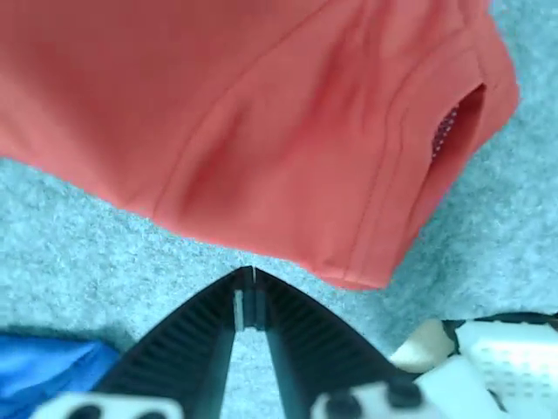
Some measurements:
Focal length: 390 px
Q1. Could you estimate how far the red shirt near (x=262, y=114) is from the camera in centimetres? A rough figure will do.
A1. 15

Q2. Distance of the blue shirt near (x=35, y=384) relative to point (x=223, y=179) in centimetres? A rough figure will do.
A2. 14

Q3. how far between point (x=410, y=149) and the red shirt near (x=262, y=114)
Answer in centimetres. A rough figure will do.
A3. 6

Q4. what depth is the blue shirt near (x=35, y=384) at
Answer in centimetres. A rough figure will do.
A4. 19

